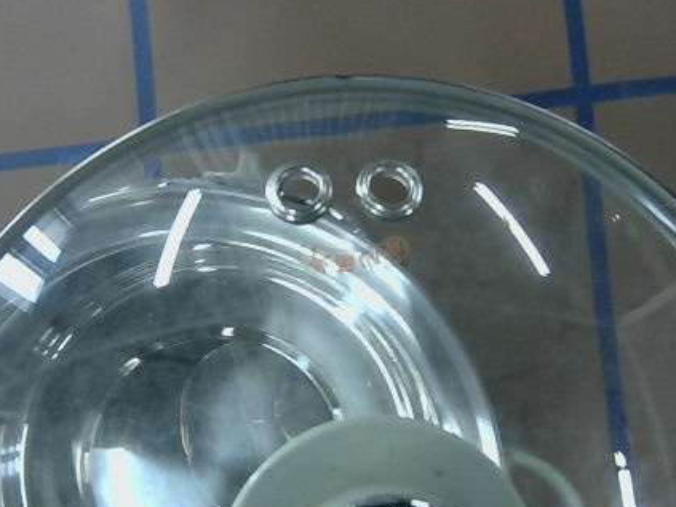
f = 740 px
- What's the camera depth reading for the spot at pixel (x=366, y=503)? Measure in cm.
- 13.6 centimetres.
- Looking at this photo, what's the depth of the spot at pixel (x=254, y=480)? Measure in cm.
- 15.2 centimetres.
- i need the depth for the spot at pixel (x=32, y=435)
Measure in cm.
- 20.0 centimetres.
- How far away does the spot at pixel (x=414, y=192) sit from the point where this was shot? Measure in cm.
- 21.0 centimetres.
- Which is closer to where the photo was taken from, the spot at pixel (x=366, y=98) or the spot at pixel (x=417, y=24)?
- The spot at pixel (x=366, y=98).
